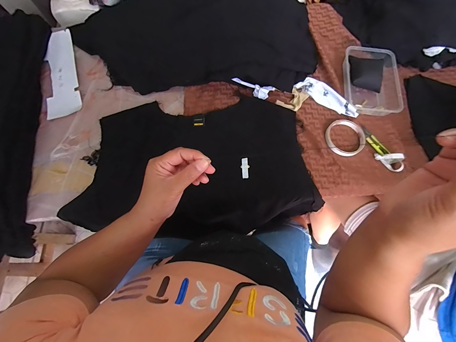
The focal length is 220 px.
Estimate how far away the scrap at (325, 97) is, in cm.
51.0
